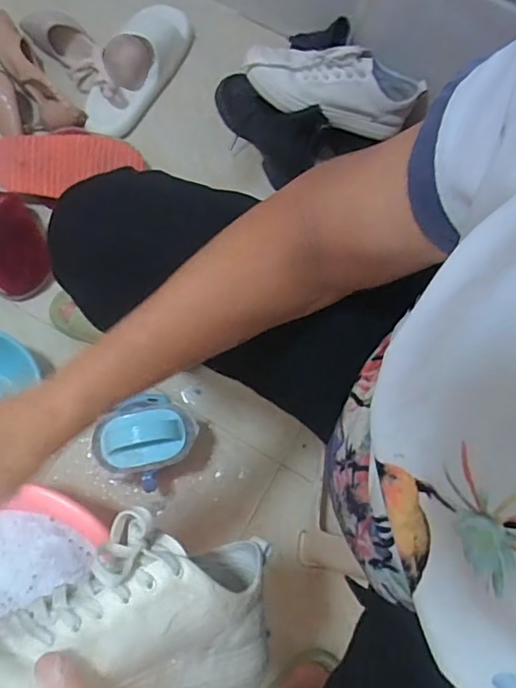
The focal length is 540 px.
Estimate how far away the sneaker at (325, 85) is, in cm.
81.1
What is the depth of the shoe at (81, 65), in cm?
91.8
